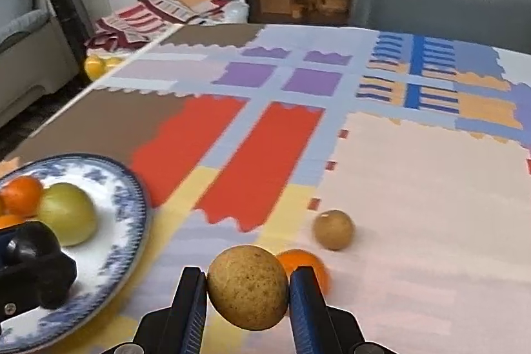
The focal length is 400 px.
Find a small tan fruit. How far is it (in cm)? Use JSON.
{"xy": [246, 276], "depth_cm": 11.4}
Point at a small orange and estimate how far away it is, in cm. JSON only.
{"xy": [20, 197], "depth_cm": 29.9}
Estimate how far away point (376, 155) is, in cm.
33.8
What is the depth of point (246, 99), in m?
0.438
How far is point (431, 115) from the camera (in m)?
0.378
